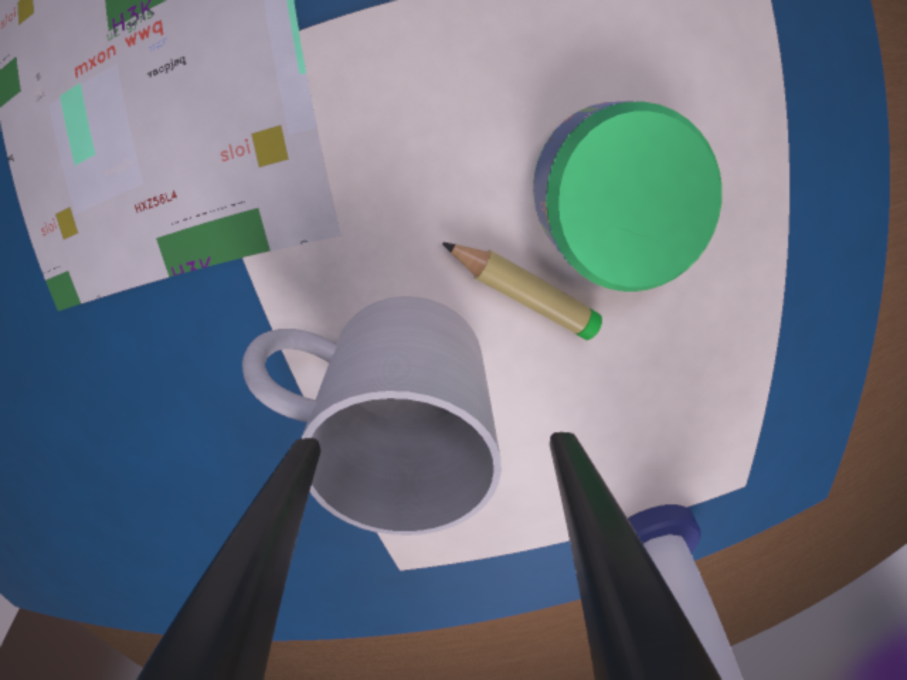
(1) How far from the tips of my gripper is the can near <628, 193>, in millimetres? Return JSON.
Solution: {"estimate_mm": 126}
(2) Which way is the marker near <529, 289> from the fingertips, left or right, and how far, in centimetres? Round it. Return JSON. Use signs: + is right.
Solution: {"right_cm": 4}
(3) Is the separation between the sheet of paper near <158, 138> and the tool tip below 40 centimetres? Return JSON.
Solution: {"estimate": true}
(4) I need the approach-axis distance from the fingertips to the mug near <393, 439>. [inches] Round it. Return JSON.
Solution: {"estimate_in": 3}
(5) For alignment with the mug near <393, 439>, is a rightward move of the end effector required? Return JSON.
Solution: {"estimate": false}
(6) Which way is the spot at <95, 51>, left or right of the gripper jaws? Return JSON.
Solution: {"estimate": "left"}
